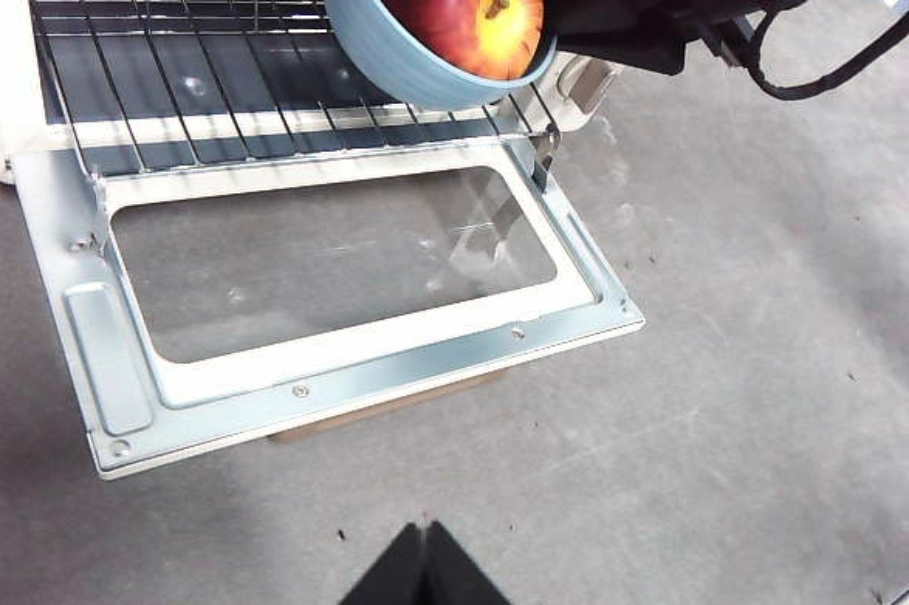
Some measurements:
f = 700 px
In the photo, the apple is found to the right of the gripper.
Measured left/right from the fingertips, the blue bowl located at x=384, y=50 sits 19mm left.
Counting only the direction the gripper points, the blue bowl is ahead of the jaw tips by 237mm.
